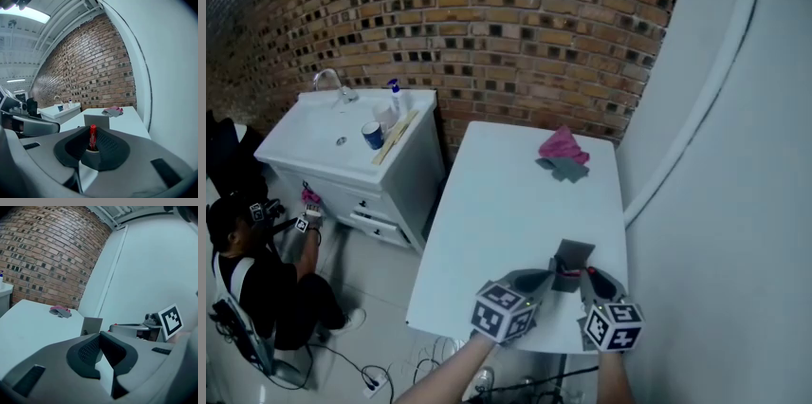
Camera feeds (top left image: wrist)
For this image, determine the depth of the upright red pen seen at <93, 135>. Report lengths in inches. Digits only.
4.0

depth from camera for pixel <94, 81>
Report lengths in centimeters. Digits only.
82.5

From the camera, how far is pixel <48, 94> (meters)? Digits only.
1.542

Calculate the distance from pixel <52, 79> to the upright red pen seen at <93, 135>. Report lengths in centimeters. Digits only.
185.8

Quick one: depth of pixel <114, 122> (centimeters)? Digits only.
39.1

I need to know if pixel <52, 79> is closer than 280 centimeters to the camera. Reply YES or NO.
YES.

